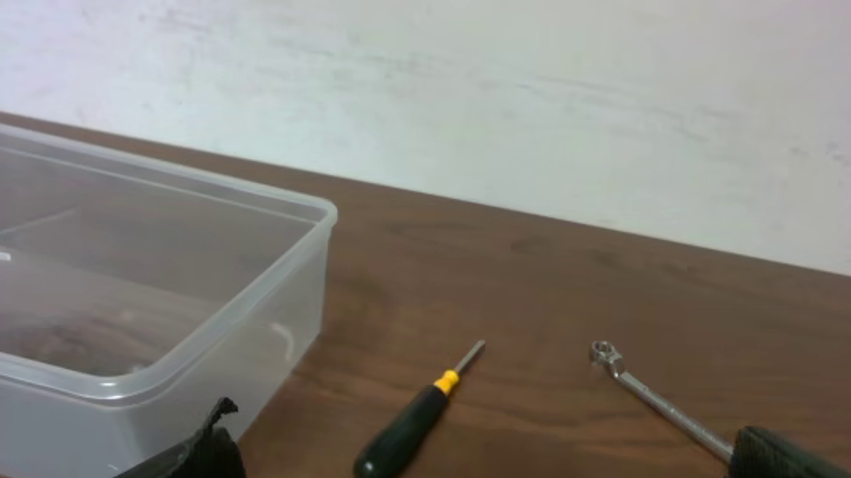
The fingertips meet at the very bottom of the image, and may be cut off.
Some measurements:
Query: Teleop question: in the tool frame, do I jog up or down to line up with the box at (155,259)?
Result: In the gripper frame, pointing straight at the box at (155,259) requires the gripper to move down.
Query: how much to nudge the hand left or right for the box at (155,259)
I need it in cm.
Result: Should be 24 centimeters to the left.
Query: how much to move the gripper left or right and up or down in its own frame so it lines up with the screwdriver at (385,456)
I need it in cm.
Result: Move the gripper 5 centimeters to the left and 13 centimeters down.
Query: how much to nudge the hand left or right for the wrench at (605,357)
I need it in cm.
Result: Should be 9 centimeters to the right.
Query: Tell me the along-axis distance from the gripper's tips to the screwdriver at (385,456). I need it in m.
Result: Around 0.14 meters to go.
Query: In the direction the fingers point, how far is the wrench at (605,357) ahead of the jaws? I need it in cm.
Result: 26 centimeters along the approach axis.
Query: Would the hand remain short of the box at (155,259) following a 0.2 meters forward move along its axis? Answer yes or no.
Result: Yes.
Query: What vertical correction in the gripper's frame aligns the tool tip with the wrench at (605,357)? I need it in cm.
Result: The gripper's vertical error to the wrench at (605,357), expressed in its own frame, is 15 centimeters down.
